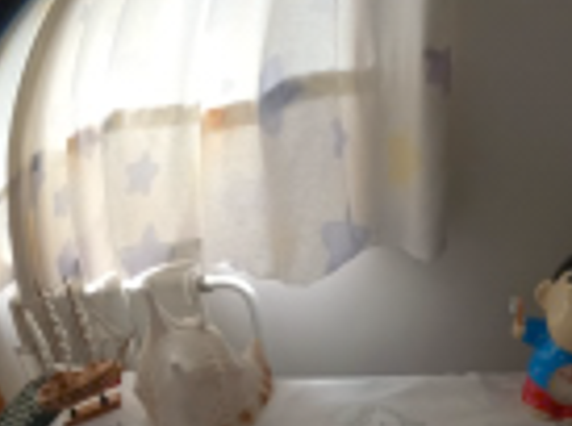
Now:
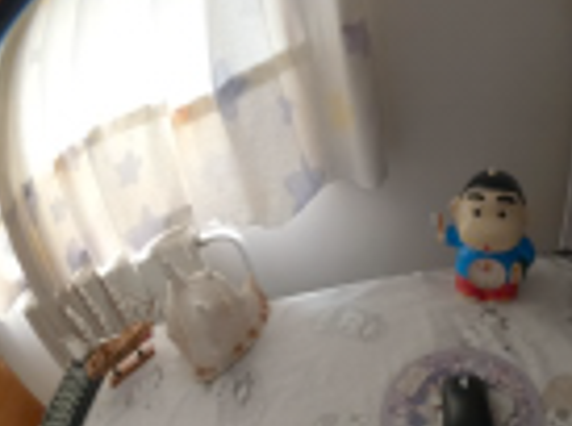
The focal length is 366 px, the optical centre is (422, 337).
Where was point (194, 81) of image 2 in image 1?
[237, 82]
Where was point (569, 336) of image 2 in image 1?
out of view
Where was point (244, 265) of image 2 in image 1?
[251, 325]
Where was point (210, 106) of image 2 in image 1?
[250, 116]
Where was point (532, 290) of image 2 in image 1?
out of view
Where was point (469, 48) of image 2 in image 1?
[554, 111]
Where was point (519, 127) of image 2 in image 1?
out of view
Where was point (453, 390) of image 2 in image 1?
out of view
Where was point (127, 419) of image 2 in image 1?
out of view
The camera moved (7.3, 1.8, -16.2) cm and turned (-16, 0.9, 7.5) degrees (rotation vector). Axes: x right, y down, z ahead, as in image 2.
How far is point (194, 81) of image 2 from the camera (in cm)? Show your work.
Match in image 1: (237, 82)
Lens distortion: too large to triangulate
Depth by eye ≈ 44.4 cm
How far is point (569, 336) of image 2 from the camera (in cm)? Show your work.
Match in image 1: out of view, so can't triangulate
Depth by eye ≈ 57.7 cm
